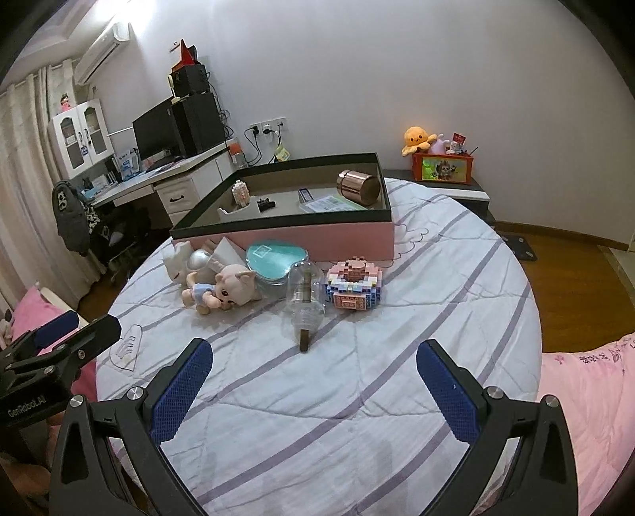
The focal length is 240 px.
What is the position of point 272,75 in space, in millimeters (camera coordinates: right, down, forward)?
(-240, -1166, 1089)

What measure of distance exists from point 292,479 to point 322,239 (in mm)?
217

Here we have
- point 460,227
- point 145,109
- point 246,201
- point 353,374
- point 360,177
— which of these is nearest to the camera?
point 353,374

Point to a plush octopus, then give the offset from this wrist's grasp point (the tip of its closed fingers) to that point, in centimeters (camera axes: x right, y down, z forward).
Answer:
[418, 139], offset (54.0, -71.8, 90.8)

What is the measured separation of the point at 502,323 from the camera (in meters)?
0.163

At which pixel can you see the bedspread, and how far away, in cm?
(356, 377), 16.4 cm

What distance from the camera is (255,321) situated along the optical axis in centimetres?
22.3

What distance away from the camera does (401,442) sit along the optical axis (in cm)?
11.9

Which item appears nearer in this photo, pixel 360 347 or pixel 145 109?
pixel 360 347

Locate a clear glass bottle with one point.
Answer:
(304,296)

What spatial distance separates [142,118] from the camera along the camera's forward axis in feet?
3.979

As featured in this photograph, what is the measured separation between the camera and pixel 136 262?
5.668 ft

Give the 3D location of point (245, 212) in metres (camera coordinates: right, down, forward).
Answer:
(-0.087, -0.077, 0.299)

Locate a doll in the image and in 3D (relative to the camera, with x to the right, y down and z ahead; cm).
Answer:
[222,293], at (-8.6, 2.0, 22.2)

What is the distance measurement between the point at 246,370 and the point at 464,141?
4.957ft

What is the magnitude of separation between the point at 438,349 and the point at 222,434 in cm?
15.3

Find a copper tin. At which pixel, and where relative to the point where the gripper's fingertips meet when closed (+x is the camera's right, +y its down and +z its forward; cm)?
(358, 187), offset (6.3, -15.7, 20.0)

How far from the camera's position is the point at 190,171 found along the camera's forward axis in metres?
1.093

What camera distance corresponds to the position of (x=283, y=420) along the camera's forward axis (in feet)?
0.478

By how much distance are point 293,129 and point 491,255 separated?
4.664 feet

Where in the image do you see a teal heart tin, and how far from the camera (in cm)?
(276, 258), 23.9 cm

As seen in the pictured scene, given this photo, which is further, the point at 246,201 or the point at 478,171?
the point at 478,171

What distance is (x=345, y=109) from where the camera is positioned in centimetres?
117.1
